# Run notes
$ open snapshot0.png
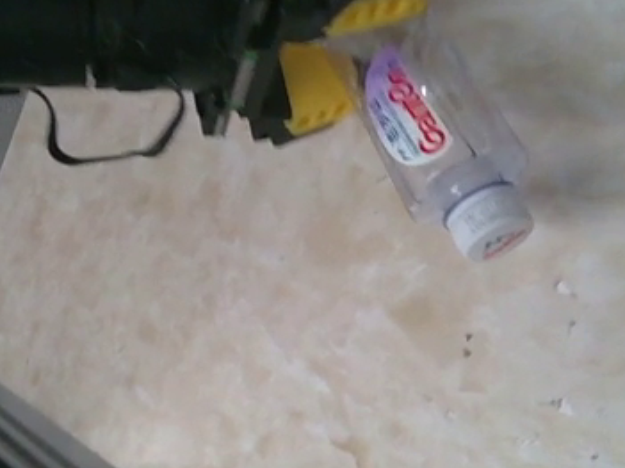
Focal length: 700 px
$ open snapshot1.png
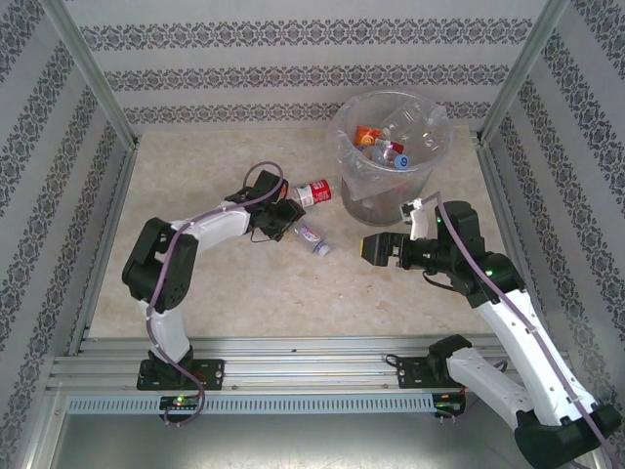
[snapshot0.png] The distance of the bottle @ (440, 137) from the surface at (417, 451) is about 15.7 cm.
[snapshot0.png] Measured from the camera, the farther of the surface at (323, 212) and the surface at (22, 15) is the surface at (323, 212).
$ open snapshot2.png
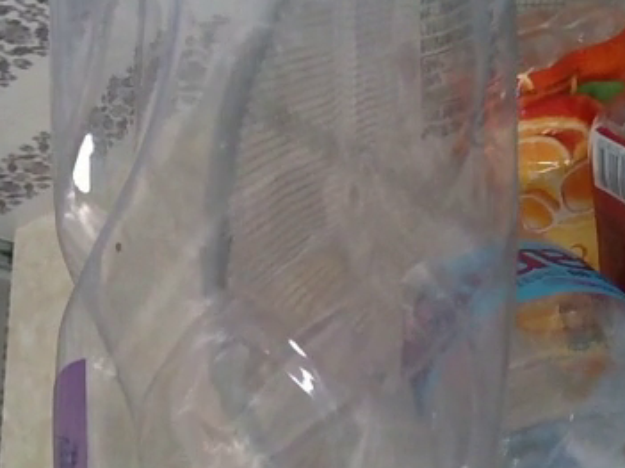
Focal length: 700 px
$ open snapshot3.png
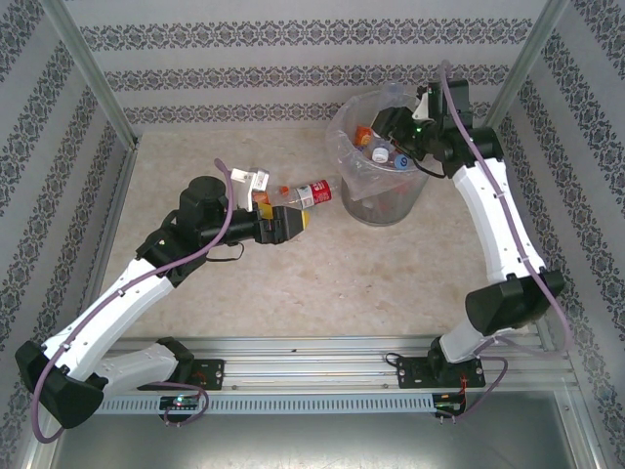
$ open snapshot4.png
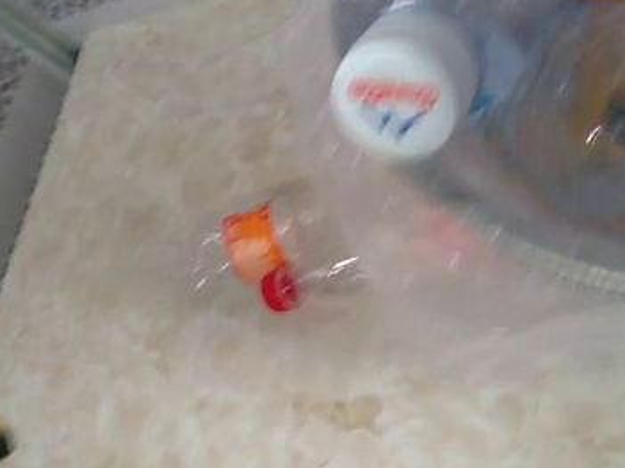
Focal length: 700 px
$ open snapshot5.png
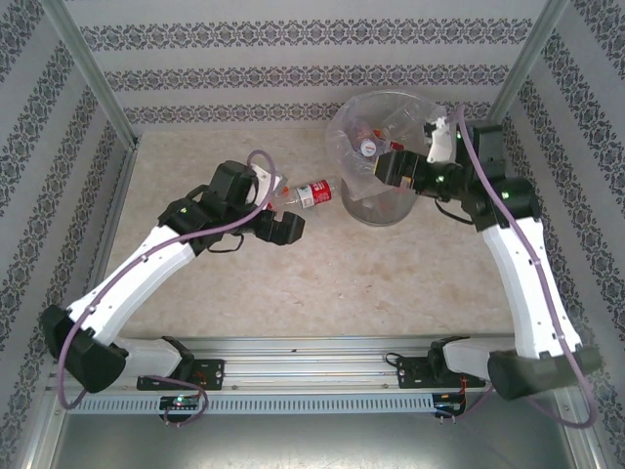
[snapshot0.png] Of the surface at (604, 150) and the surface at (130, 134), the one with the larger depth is the surface at (130, 134).
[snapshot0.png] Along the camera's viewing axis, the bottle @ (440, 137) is 29.7 cm out.
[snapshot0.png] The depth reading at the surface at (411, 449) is 35.0 cm.
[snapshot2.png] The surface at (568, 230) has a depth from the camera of 25.4 cm.
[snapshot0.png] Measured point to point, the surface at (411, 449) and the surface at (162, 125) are 34.0 cm apart.
